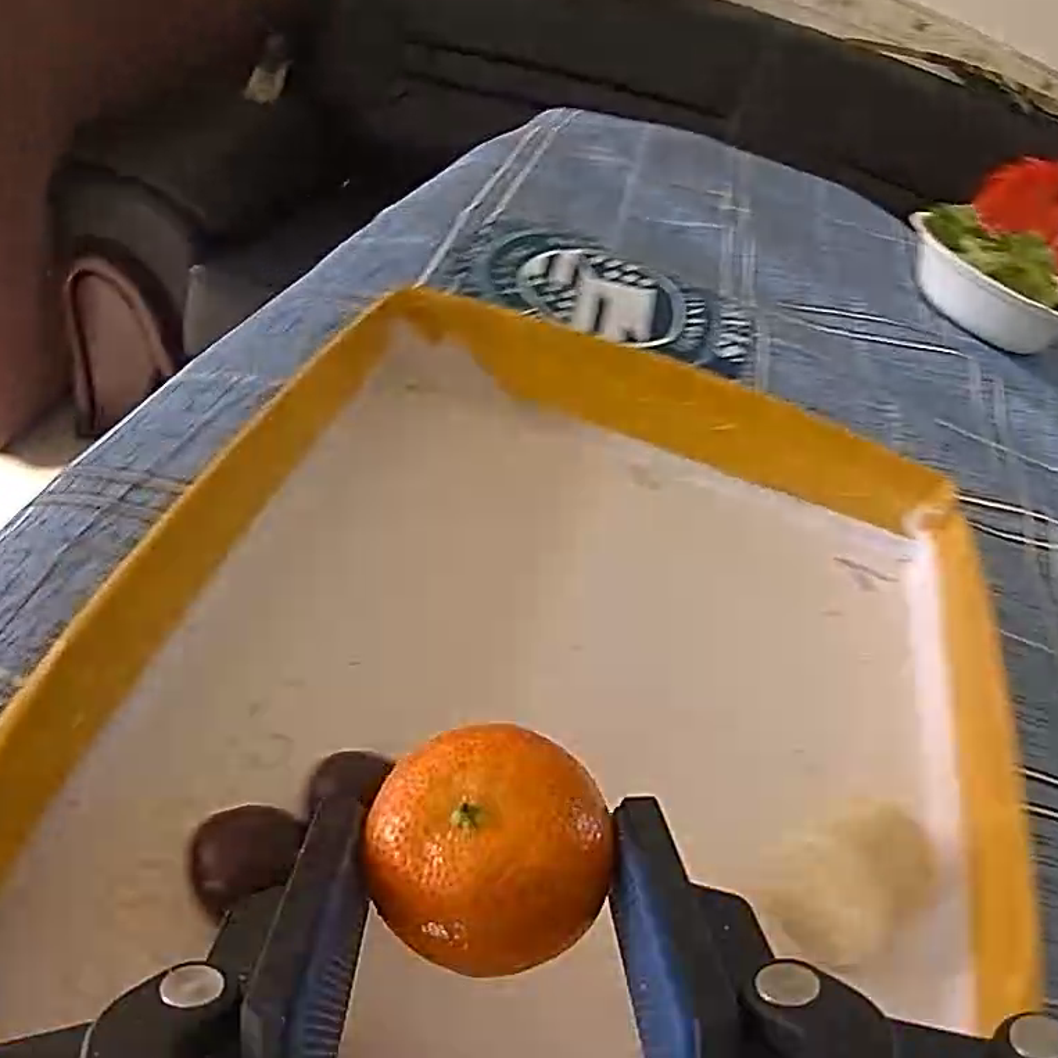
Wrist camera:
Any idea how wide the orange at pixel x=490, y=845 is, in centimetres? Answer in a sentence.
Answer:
To grasp the orange at pixel x=490, y=845, the gripper must open about 3 cm.
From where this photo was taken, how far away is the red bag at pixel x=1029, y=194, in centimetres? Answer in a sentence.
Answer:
The z-distance from the camera to the red bag at pixel x=1029, y=194 is 95 cm.
